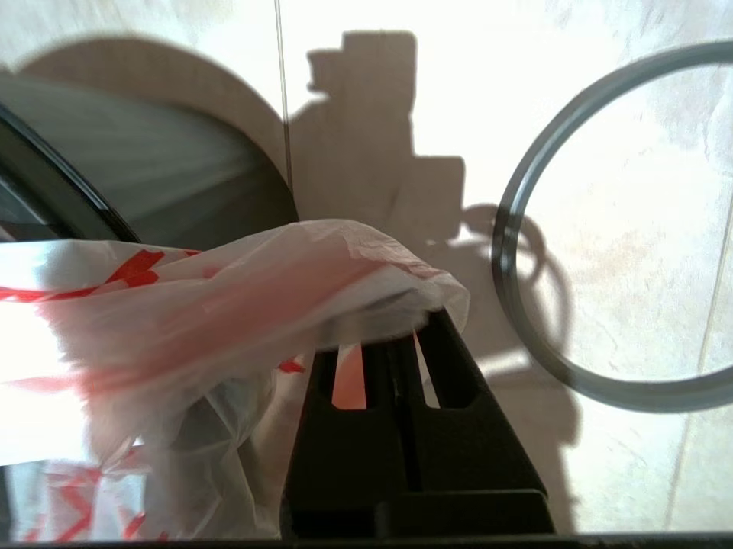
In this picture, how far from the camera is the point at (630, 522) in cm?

~43.9 cm

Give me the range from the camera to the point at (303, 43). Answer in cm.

~31.3 cm

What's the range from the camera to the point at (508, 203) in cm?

~34.4 cm

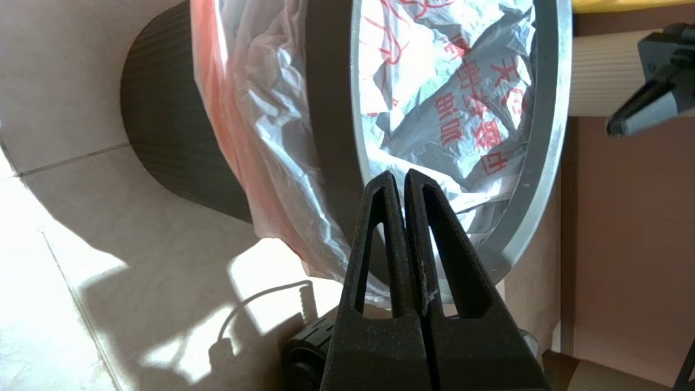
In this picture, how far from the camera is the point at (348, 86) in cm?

~16.5 cm

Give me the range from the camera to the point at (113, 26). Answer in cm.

~36.9 cm

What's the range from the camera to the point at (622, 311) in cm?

~112.8 cm

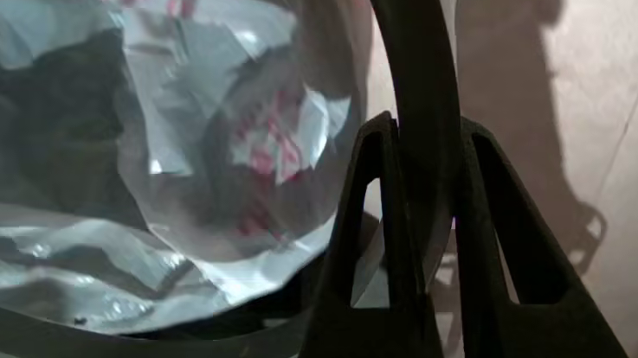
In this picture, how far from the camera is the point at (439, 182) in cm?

~11.1 cm

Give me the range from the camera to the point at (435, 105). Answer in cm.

~10.7 cm

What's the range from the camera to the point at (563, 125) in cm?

~54.4 cm

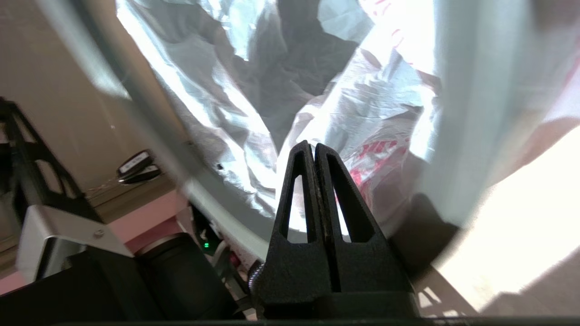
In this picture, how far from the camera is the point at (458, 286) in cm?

~45.5 cm

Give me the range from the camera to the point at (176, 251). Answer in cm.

~44.0 cm

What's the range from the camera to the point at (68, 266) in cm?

~34.9 cm

